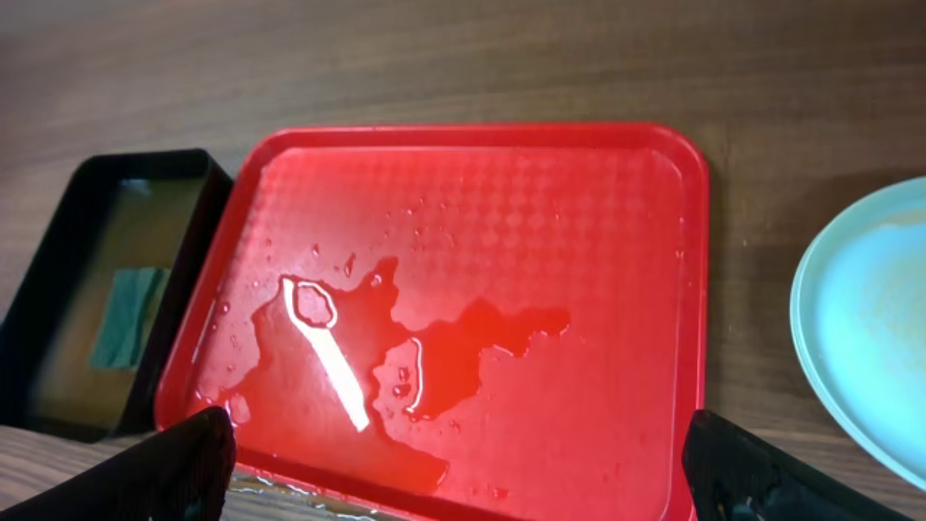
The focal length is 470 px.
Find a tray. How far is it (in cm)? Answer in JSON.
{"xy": [442, 335], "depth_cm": 34.7}
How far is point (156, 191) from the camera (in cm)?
49.4
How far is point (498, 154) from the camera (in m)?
0.393
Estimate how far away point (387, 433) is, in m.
0.330
